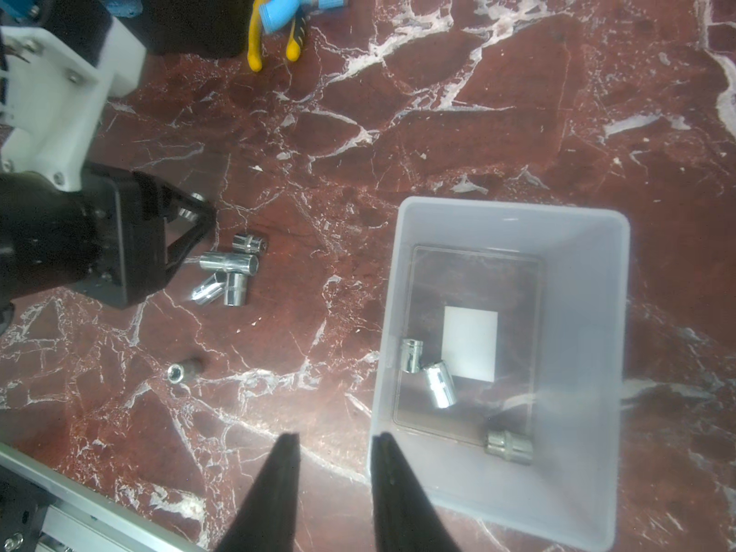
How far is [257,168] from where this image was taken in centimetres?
27.4

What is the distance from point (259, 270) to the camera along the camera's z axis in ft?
0.857

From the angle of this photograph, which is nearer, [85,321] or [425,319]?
[425,319]

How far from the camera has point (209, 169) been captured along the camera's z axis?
0.280 meters

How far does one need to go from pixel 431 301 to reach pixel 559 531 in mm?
131

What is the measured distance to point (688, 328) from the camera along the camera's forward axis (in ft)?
0.729

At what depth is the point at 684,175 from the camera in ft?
0.767

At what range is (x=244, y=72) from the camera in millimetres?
289

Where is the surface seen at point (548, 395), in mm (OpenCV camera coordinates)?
(114, 71, 216)

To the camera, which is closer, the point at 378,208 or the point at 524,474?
the point at 524,474

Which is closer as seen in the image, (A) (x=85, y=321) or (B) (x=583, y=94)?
(B) (x=583, y=94)

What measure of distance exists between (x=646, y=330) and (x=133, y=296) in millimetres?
316

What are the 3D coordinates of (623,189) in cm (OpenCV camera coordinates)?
(17.5, -5.6, 23.7)

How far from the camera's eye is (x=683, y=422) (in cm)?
21.6

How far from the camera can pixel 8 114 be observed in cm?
12.7

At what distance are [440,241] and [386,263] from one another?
1.71 inches

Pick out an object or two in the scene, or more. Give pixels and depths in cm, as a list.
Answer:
- lone socket [179, 371]: 24.0 cm
- pale grey storage box [507, 210]: 17.5 cm

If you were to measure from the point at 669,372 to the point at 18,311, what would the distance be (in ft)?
1.842
